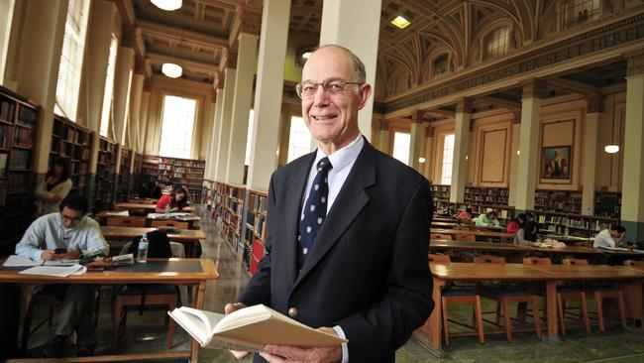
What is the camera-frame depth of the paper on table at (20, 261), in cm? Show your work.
Edge pixels: (3, 262), (42, 262)
Actual size across the view ≈ 25.7 cm
Size in the image = 42 − 3 = 39 px
Focal length ≈ 360 px
Depth = focal length × actual size ÷ size in the image = 360 × 25.7 ÷ 39 = 237.2 cm
